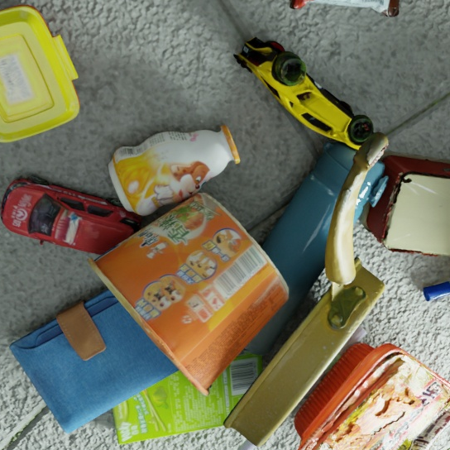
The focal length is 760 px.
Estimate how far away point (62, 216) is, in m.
0.645
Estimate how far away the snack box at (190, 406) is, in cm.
78.5
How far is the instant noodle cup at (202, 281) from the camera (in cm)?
64.4
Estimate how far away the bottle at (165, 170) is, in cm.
65.9
